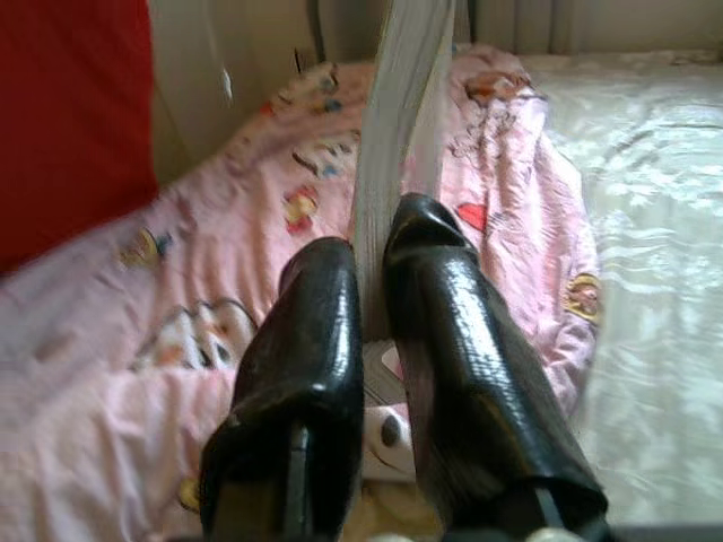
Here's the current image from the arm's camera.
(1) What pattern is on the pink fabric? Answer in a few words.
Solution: cartoon characters
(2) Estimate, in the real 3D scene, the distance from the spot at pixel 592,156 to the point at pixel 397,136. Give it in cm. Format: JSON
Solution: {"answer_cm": 83.3}
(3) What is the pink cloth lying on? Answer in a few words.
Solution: a bed with a pale cover
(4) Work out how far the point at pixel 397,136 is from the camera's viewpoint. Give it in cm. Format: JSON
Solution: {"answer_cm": 8.3}
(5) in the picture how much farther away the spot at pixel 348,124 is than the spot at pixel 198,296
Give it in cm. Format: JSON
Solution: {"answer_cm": 34.0}
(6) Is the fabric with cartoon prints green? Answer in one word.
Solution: No
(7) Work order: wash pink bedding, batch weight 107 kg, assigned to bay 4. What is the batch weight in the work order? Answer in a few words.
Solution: 107 kg
